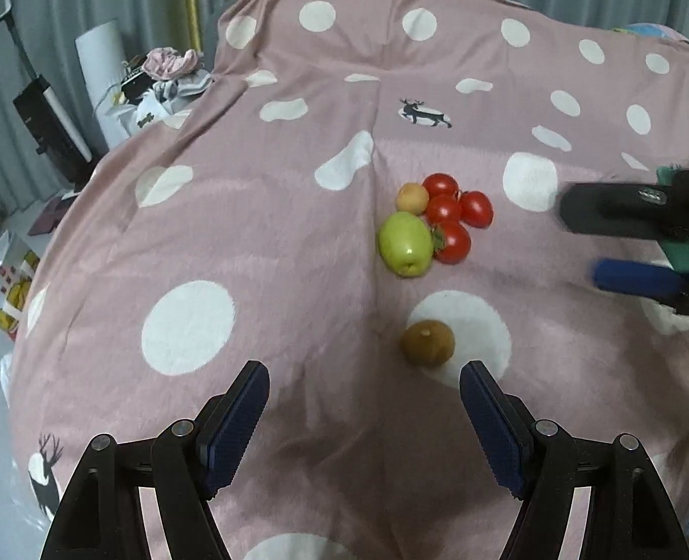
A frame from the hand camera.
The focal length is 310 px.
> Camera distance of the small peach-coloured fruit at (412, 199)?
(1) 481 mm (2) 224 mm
2
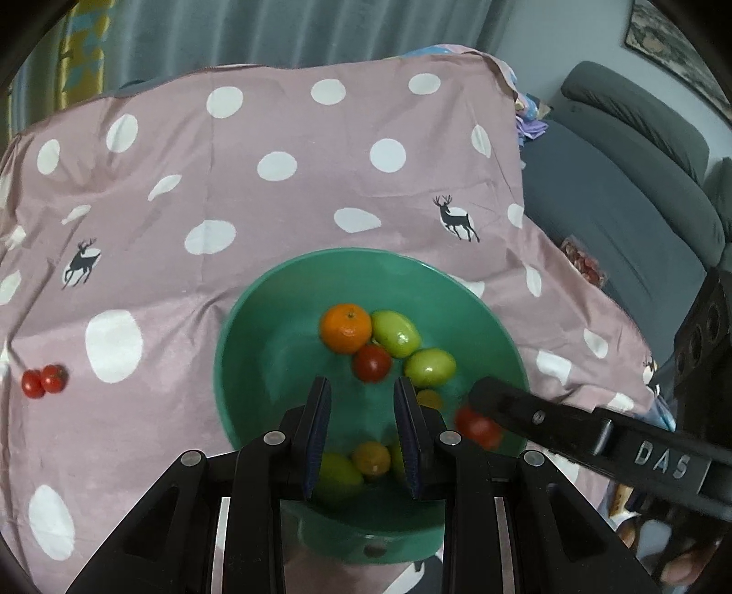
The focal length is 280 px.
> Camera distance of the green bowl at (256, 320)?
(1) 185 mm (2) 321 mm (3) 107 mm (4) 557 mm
1
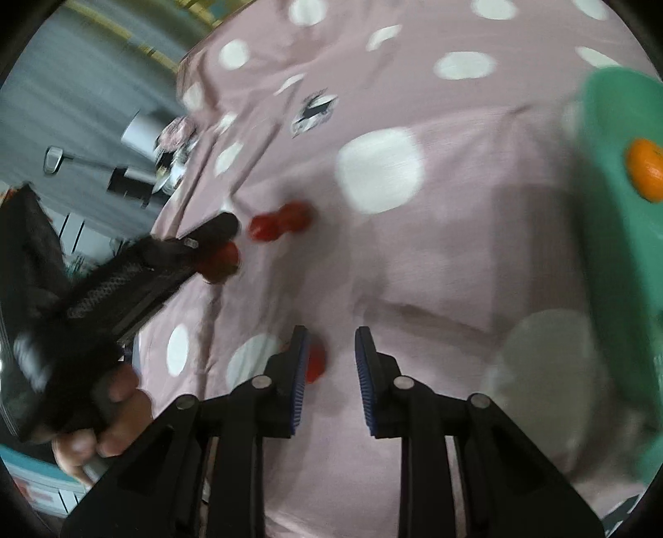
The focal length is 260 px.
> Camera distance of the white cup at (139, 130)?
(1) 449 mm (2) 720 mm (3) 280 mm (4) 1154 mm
2
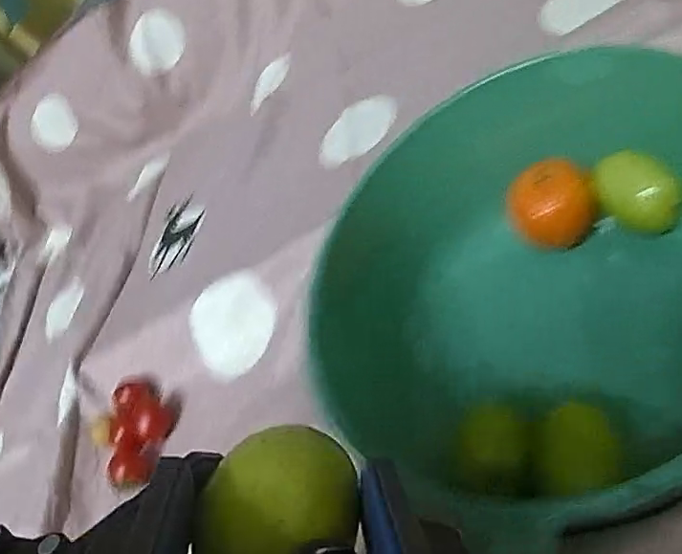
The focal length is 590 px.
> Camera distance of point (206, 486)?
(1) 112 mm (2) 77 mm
1
